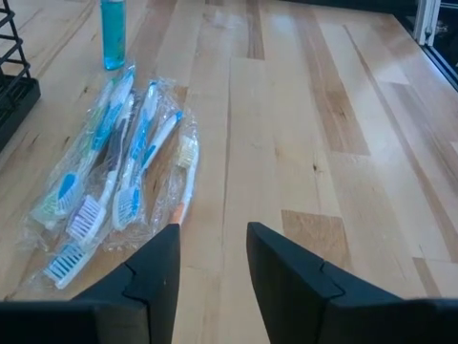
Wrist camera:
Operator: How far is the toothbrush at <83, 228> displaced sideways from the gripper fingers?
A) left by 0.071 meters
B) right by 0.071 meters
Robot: A
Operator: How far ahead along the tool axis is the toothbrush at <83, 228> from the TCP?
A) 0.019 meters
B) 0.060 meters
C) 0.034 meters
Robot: B
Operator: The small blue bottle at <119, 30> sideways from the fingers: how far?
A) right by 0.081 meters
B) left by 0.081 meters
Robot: B
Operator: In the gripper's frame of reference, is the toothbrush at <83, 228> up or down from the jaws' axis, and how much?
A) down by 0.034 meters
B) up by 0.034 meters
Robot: A
